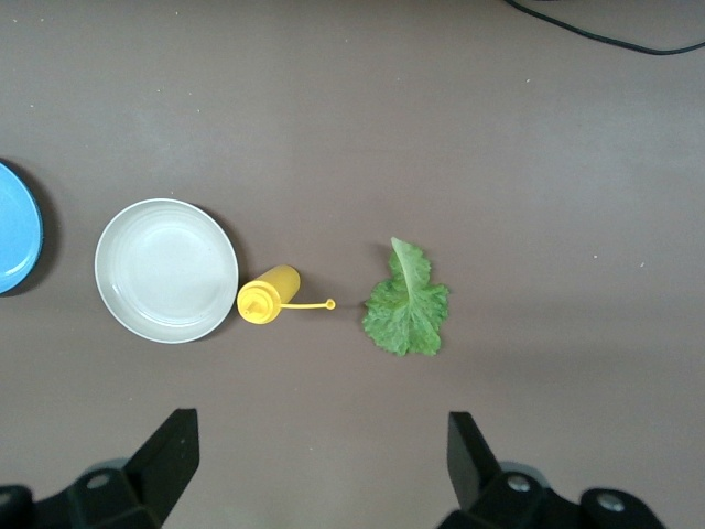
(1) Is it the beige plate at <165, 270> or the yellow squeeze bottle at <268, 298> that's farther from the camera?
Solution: The beige plate.
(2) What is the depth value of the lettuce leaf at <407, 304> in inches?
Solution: Around 22.6 in.
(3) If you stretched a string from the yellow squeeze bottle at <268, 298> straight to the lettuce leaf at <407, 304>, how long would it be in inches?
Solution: Around 8.1 in.
